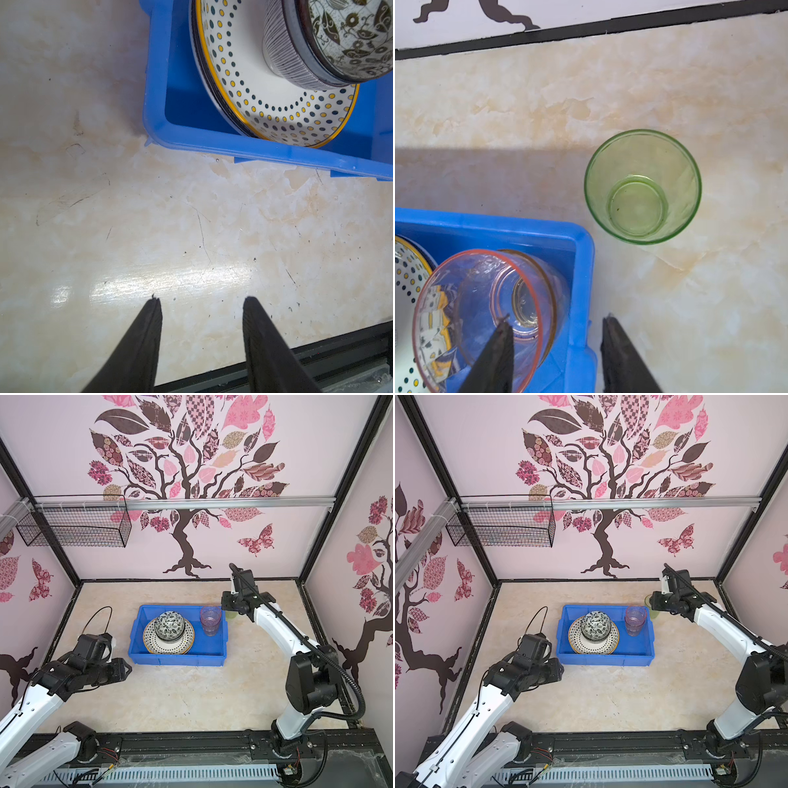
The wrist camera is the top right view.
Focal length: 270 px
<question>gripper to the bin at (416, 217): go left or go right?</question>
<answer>Left.</answer>
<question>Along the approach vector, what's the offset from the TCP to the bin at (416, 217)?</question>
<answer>132 mm.</answer>
